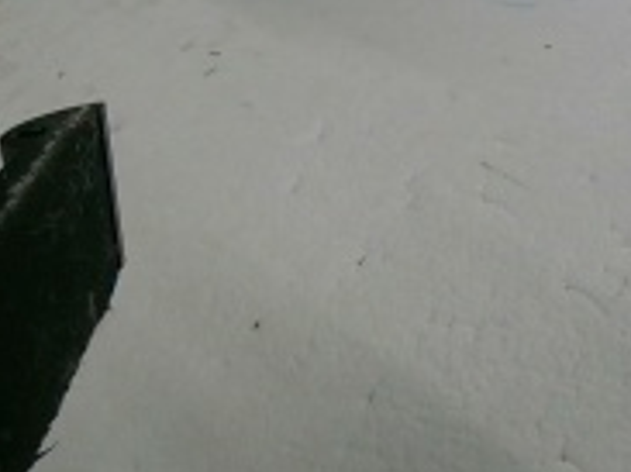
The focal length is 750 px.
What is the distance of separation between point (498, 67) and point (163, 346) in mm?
121

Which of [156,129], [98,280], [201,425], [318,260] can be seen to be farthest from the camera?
[156,129]

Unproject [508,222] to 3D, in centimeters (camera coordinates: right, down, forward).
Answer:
(4.5, -0.3, 17.6)

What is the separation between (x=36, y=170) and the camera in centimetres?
8.6

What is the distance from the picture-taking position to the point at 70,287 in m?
0.093

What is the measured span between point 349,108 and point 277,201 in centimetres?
3.8

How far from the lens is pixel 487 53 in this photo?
0.214 metres

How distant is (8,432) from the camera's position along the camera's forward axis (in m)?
0.077

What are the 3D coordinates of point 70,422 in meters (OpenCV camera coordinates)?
(-0.048, 0.036, 0.151)

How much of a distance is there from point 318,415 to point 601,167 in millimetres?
95

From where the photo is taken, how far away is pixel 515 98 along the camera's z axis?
20.2 cm

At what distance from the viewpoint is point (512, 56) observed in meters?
0.213

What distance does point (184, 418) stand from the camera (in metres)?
0.150

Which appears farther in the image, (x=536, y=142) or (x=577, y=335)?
(x=536, y=142)

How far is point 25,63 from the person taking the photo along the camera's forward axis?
8.74 inches

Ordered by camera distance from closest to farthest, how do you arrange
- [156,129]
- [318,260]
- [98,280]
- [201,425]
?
[98,280] < [201,425] < [318,260] < [156,129]

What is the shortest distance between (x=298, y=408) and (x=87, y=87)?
11.7 centimetres

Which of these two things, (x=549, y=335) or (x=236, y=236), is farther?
(x=236, y=236)

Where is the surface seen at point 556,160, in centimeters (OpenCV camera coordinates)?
(6.1, -1.9, 18.7)

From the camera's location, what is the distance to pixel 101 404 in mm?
153

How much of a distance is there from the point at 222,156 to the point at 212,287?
0.041m

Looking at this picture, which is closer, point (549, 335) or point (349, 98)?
point (549, 335)

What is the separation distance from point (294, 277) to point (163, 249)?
0.105ft
